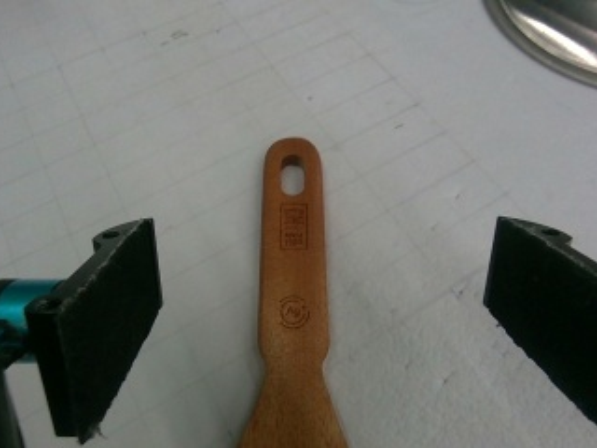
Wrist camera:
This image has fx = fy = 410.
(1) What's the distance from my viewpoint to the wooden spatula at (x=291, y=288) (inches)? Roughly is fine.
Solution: 6 inches.
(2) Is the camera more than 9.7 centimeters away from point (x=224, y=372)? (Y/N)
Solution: Y
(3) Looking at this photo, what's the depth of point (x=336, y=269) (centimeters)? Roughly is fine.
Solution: Its depth is about 16 centimeters.
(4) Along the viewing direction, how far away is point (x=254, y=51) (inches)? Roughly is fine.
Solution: Approximately 8 inches.
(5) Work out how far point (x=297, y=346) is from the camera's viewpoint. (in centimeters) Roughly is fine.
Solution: Somewhere near 14 centimeters.
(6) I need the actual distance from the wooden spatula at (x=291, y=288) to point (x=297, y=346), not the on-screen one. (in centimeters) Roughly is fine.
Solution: About 2 centimeters.
